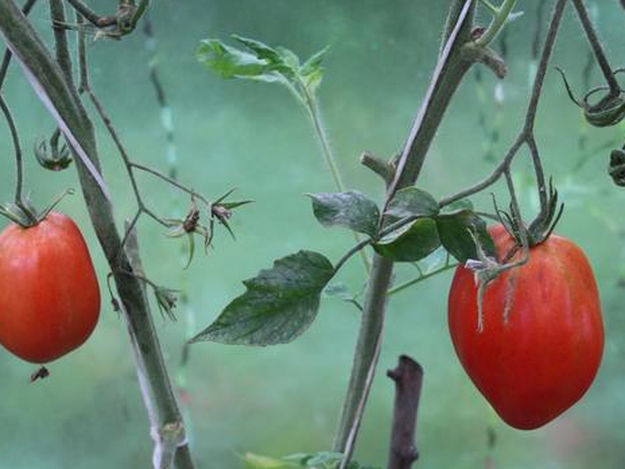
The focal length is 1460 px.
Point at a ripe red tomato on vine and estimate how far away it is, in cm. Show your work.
Position in the image: (530, 330)
Edge pixels: (524, 427), (538, 244)
Size in the image = sqrt((538 - 524)^2 + (427 - 244)^2) = 184 px
Physical size ≈ 7.3 cm
Depth = focal length * physical size / size in the image = 1460 * 7.3 / 184 = 57.9 cm
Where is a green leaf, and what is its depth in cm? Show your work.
Position in the image: (274, 303)
Edge pixels: (191, 342), (330, 263)
Size in the image = sqrt((330 - 191)^2 + (342 - 263)^2) = 160 px
Physical size ≈ 6.5 cm
Depth = focal length * physical size / size in the image = 1460 * 6.5 / 160 = 59.3 cm
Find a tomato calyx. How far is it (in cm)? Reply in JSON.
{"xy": [24, 209], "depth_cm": 65.4}
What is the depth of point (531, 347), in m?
0.580
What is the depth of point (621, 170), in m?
0.584
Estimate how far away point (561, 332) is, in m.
0.581
